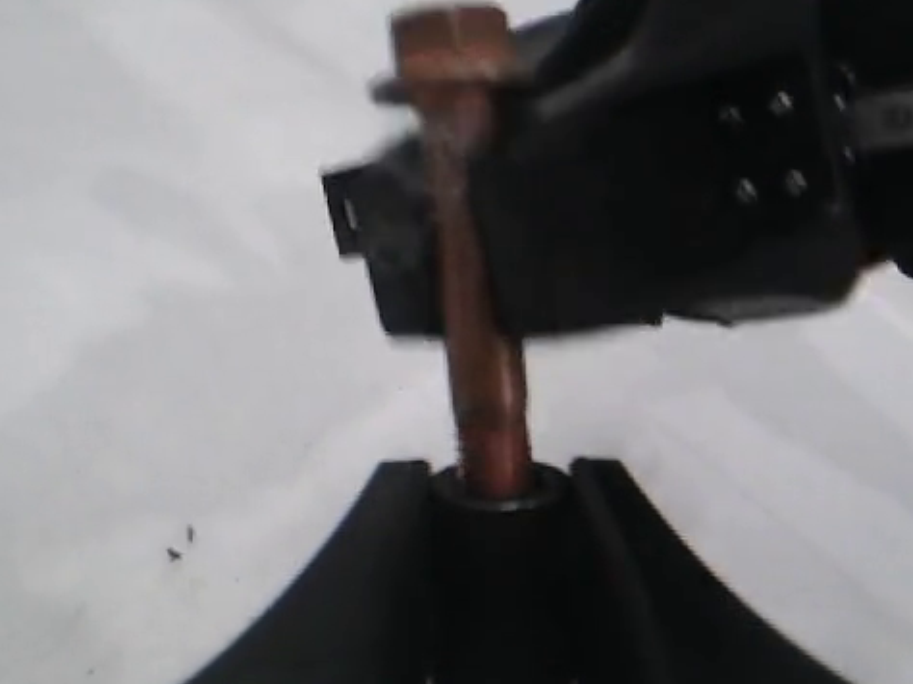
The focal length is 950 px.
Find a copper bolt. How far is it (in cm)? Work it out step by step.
Position in the image: (470, 272)
Edge pixels: (448, 2), (498, 500)
Apparent span = sqrt((498 - 448)^2 + (500 - 2)^2) = 501 px
Physical span ≈ 5.5 cm
Depth = focal length * physical span / apparent span = 950 * 5.5 / 501 = 10.4 cm
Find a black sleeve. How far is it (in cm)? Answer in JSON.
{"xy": [495, 636], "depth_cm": 10.5}
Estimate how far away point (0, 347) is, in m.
0.295
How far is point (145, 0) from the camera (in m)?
0.509
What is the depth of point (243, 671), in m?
0.072
